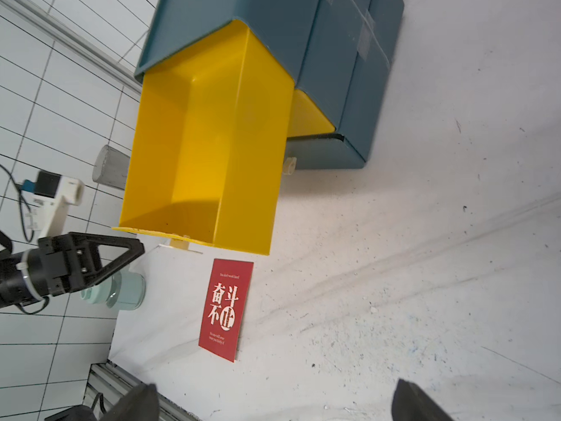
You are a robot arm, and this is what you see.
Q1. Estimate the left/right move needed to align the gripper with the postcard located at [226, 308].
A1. For the postcard located at [226, 308]: 7.7 cm to the left.

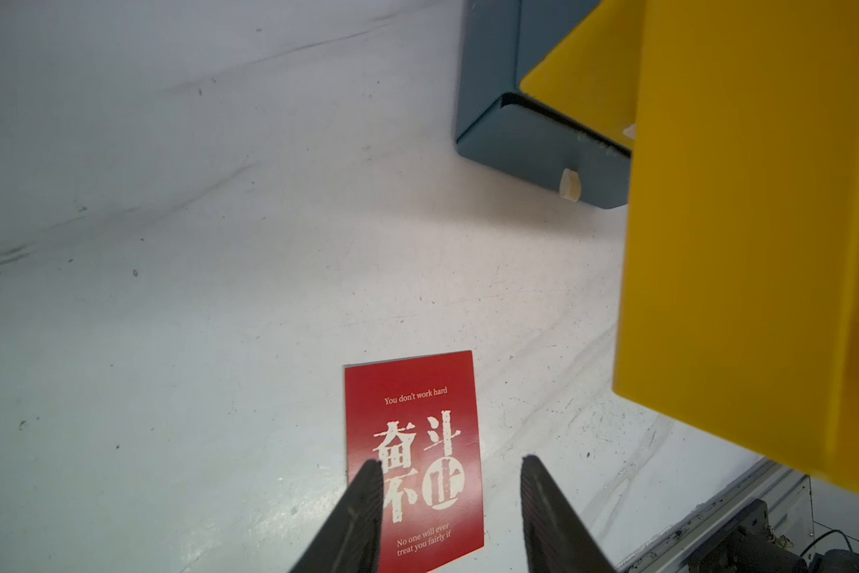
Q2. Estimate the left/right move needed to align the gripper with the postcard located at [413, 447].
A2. For the postcard located at [413, 447]: 2.1 cm to the left.

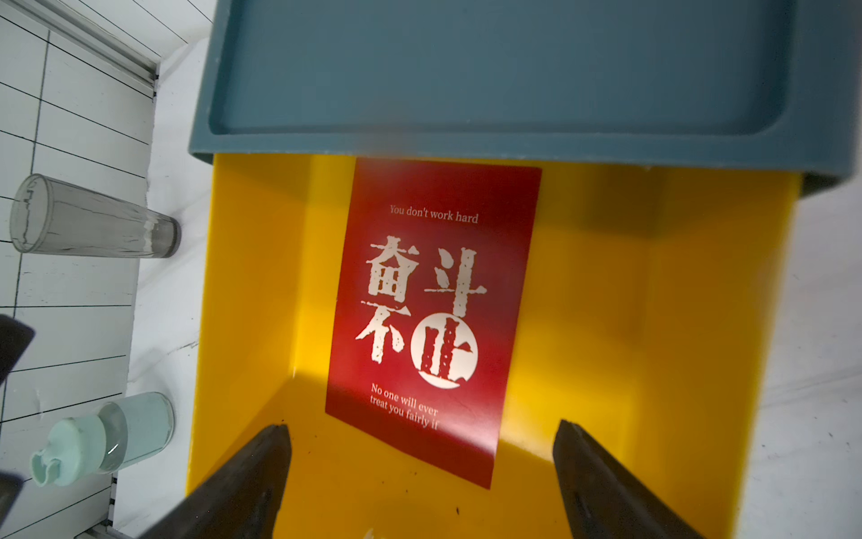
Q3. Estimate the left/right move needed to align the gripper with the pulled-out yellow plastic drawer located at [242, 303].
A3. For the pulled-out yellow plastic drawer located at [242, 303]: 9.3 cm to the left.

